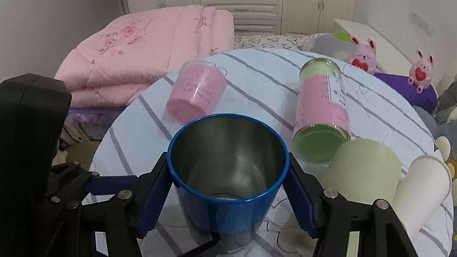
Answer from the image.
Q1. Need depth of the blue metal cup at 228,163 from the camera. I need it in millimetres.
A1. I'd estimate 133 millimetres.

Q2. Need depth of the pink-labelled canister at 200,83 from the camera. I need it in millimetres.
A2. I'd estimate 235 millimetres.

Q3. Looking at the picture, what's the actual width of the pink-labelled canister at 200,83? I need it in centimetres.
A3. Just about 6.0 centimetres.

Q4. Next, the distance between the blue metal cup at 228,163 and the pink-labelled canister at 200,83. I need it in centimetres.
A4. It comes to 12.7 centimetres.

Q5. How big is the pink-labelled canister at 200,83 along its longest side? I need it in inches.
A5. 3.4 inches or so.

